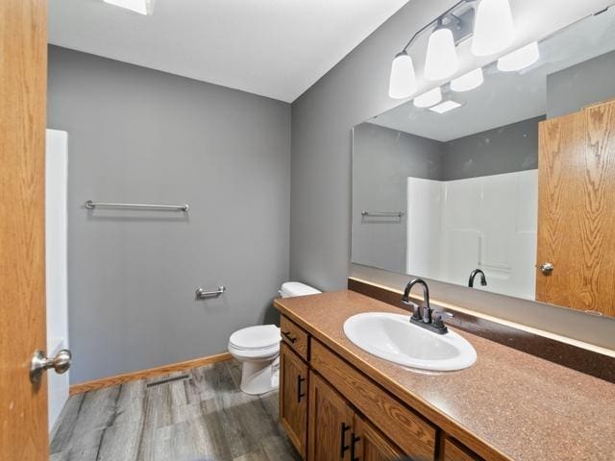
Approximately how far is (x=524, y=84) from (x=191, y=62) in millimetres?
2077

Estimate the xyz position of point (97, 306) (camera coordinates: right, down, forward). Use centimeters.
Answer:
(-153, 56, 199)

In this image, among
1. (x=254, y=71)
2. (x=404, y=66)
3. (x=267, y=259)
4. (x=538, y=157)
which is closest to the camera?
(x=538, y=157)

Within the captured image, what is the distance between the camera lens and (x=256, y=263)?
257 cm

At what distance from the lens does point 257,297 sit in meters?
2.58

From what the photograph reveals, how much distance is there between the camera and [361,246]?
5.98 ft

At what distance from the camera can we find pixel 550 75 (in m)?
0.98

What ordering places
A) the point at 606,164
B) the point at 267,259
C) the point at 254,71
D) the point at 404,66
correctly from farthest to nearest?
the point at 267,259 > the point at 254,71 > the point at 404,66 > the point at 606,164

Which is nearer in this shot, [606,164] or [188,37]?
[606,164]

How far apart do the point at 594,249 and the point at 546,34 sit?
0.77 meters

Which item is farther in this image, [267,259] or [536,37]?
[267,259]

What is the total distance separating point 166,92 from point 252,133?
28.6 inches

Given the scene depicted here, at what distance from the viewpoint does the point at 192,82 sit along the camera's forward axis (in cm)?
226

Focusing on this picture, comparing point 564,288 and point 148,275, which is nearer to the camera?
point 564,288

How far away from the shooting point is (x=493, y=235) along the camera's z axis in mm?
1146

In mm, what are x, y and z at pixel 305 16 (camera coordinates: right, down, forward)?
(-14, -1238, 1584)

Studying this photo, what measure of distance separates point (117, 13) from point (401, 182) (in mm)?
1910

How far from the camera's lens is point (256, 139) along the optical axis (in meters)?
2.53

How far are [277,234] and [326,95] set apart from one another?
4.26 ft

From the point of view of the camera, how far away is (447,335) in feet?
3.49

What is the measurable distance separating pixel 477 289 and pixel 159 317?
222 centimetres

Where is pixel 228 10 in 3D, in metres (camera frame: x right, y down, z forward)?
(-0.45, -1.24, 1.54)

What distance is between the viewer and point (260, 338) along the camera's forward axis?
2.03 m
